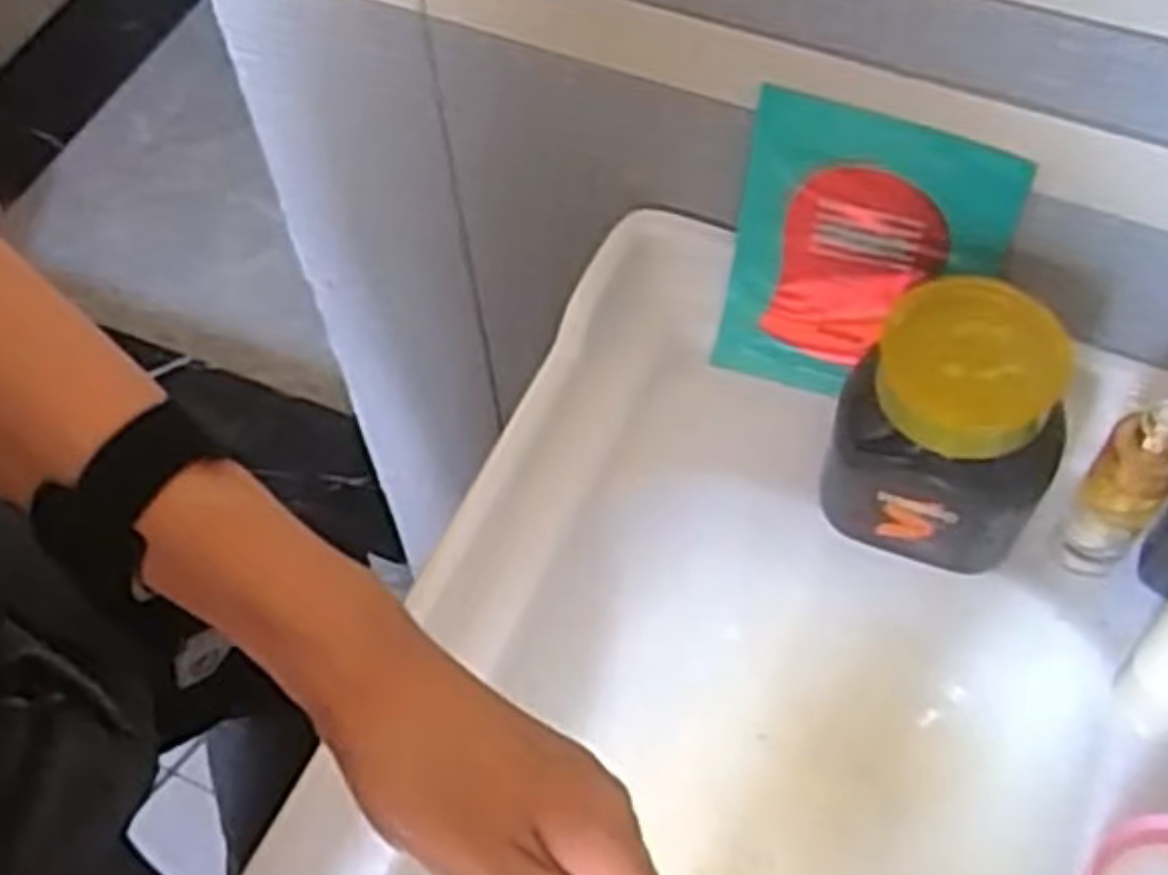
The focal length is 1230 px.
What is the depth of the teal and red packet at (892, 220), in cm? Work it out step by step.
Endpoints: (747, 151), (1020, 224)
Actual size ≈ 16.2 cm
Size in pixels = √((1020 - 747)² + (224 - 151)²) = 283 px
Depth = focal length · actual size / size in pixels = 1230 · 16.2 / 283 = 70.4 cm
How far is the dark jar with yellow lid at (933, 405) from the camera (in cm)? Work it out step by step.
Endpoints: (1000, 280), (906, 558)
Actual size ≈ 15.4 cm
Size in pixels = √((1000 - 906)² + (558 - 280)²) = 293 px
Depth = focal length · actual size / size in pixels = 1230 · 15.4 / 293 = 64.6 cm
